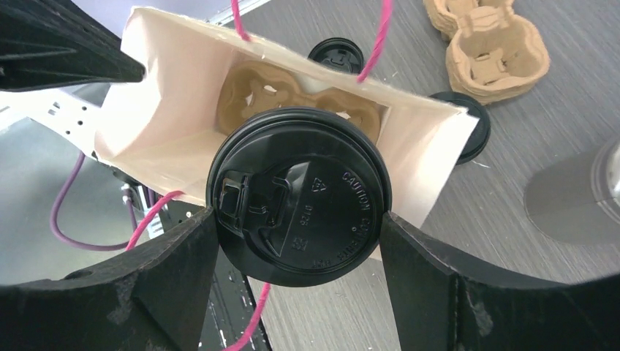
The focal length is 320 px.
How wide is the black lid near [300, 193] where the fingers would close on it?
7.8 centimeters.
